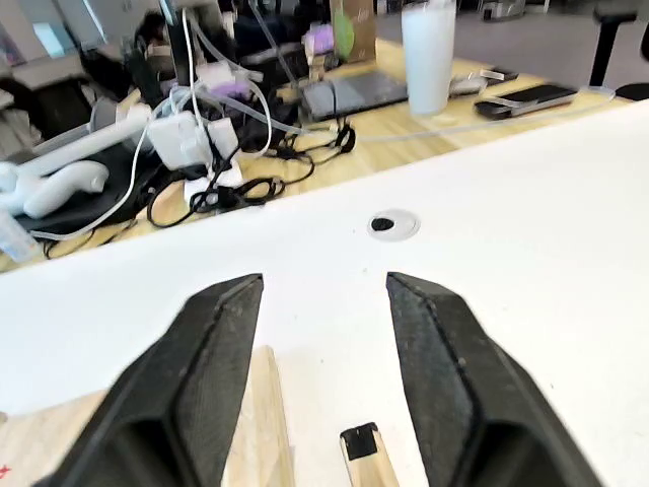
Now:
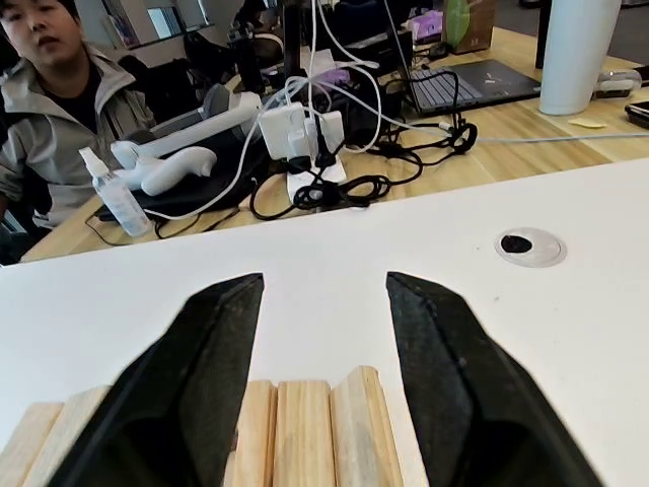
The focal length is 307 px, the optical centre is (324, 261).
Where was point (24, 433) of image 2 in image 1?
out of view
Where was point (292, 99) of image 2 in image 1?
[181, 109]
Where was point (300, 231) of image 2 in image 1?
[198, 235]
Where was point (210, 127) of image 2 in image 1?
[97, 141]
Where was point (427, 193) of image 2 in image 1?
[317, 188]
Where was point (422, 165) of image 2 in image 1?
[314, 164]
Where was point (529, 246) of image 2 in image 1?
[392, 224]
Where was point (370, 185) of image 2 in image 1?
[266, 185]
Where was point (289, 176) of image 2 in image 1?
[186, 183]
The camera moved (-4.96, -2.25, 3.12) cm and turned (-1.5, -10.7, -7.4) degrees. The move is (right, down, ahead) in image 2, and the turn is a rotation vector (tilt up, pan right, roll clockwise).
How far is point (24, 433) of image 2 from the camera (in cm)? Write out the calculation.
Same point in image 1: out of view, so can't triangulate
Depth by eye ~ 23.0 cm
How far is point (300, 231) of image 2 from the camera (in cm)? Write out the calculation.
Same point in image 1: (198, 235)
Lens distortion: small
Corrected for the turn = (198, 235) rotated by (1.5, 10.7, 7.4) degrees = (265, 217)
Shift in x = 265 - 300 = -35 px
Pixels from centre = 265 - 324 = -59 px
Depth = (focal length * move right - pixels from centre * move ahead) / shift = (307 * (-4.96) - (-59) * 3.12) / (-35) = (-1522.72 - (-184.08)) / (-35) = -1338.64 / (-35) = 38.2 cm
